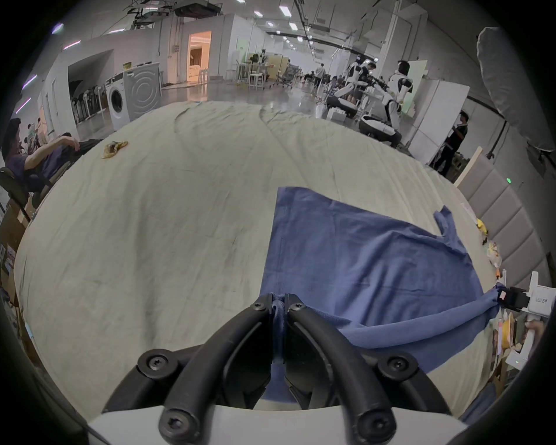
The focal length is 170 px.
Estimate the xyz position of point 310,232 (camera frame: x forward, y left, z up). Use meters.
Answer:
(0.242, -0.047, -0.015)

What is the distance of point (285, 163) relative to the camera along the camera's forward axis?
0.35 metres

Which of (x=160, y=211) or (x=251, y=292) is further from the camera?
(x=160, y=211)

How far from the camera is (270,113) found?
608 millimetres

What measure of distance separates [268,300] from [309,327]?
34 mm

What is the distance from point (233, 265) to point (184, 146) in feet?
1.12

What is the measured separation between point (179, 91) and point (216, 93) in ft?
5.09

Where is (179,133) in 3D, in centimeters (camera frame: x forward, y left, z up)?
(39.4, 29.3, 26.7)

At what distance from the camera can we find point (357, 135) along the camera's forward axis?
646mm

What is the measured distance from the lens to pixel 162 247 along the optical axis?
189mm

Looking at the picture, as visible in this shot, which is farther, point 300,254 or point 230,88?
point 230,88

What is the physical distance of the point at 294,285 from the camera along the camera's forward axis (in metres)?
0.19

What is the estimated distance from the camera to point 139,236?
7.43 inches

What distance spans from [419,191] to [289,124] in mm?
529

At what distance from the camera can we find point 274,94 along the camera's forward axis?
3.49 meters

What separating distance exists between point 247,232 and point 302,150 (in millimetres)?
296

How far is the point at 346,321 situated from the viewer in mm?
153

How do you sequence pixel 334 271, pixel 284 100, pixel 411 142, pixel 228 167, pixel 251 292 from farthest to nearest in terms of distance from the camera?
pixel 284 100 → pixel 411 142 → pixel 228 167 → pixel 334 271 → pixel 251 292

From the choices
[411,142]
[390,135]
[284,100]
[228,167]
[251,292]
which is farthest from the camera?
[284,100]

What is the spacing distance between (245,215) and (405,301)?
28.9cm

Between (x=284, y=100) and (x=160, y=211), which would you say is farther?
(x=284, y=100)

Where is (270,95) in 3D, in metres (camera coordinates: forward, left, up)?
(3.392, 0.191, 3.202)

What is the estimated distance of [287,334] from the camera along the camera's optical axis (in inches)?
3.17
